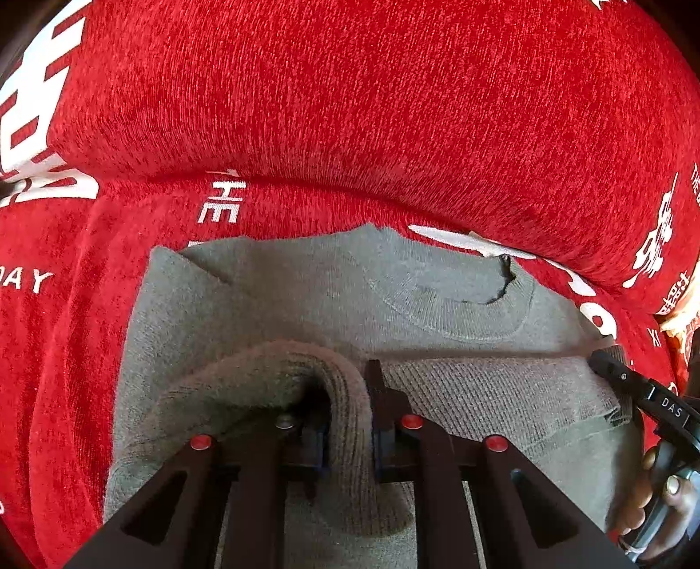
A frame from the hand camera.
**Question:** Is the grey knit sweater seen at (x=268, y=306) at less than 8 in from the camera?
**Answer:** yes

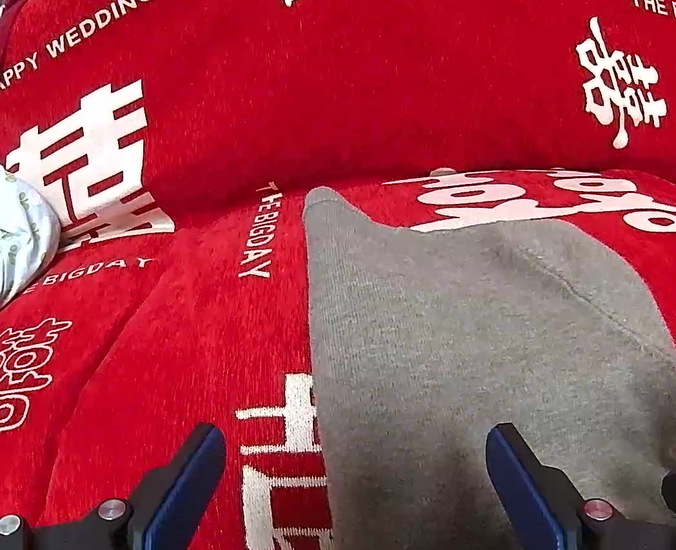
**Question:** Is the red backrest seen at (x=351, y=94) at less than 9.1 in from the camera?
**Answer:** no

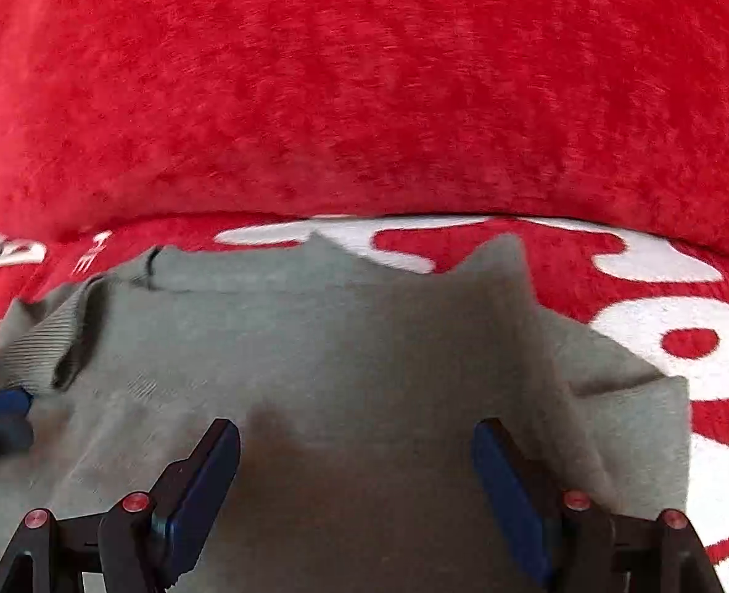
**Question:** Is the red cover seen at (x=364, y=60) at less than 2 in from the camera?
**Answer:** no

